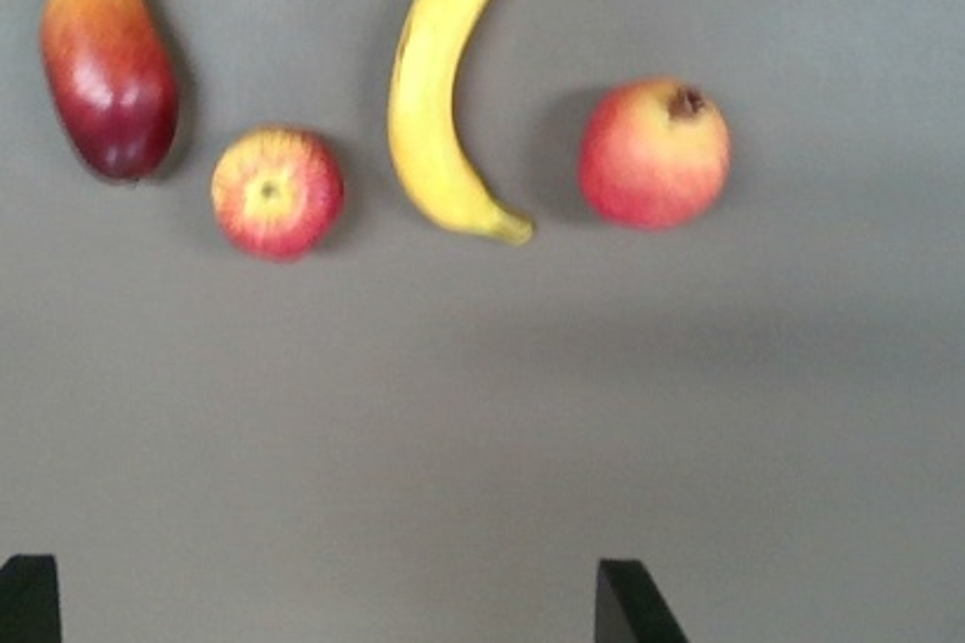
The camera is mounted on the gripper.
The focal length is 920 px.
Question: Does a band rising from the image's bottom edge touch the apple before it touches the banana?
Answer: Yes.

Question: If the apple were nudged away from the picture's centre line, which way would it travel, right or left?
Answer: Left.

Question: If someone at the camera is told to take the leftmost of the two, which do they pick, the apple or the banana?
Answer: The apple.

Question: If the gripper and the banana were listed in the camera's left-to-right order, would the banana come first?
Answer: No.

